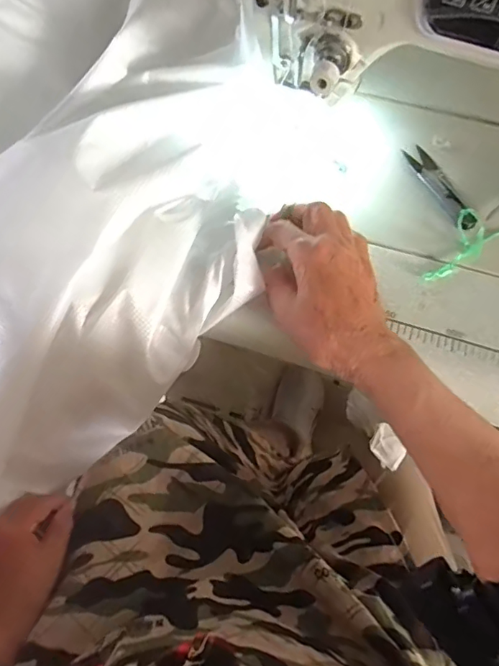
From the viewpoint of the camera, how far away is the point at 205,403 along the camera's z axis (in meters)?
0.986

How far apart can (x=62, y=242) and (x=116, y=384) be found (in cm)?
11.6

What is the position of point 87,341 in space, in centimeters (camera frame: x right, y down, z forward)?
(-11.4, 0.6, 35.9)

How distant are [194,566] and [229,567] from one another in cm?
3.2

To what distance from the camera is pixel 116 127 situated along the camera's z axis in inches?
14.77

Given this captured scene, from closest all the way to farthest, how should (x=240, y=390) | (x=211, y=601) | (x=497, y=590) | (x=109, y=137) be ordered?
(x=497, y=590) < (x=109, y=137) < (x=211, y=601) < (x=240, y=390)

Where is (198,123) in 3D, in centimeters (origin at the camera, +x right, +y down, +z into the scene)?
(-4.1, -16.9, 41.0)

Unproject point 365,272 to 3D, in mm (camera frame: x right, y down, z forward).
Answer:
(80, -41, 350)

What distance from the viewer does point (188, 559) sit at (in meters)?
0.467

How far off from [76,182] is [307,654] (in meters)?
0.361

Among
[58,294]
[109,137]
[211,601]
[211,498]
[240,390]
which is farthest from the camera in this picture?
[240,390]

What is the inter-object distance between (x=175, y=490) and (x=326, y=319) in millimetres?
278

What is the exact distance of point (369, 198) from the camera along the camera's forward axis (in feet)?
1.424

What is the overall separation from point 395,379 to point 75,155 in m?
0.261

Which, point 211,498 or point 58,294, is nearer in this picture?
point 58,294

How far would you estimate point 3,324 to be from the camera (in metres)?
0.336

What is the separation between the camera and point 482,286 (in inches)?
15.16

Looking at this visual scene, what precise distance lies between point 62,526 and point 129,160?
0.326 metres

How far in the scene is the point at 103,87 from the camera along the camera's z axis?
1.379 feet

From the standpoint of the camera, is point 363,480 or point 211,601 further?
point 363,480

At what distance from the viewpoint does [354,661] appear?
38.4 centimetres

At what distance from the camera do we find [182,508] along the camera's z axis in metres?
0.497
